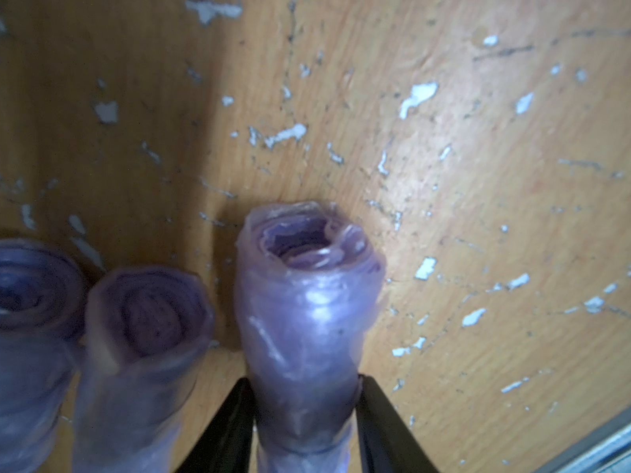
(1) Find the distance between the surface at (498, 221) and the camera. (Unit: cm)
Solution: approximately 8.6cm
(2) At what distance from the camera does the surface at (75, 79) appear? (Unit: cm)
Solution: approximately 6.2cm
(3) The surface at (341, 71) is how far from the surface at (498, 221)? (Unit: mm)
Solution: approximately 63mm
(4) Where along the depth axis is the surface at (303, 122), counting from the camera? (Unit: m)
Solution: approximately 0.070m
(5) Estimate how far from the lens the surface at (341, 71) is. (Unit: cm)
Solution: approximately 6.5cm
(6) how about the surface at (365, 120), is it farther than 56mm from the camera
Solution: yes
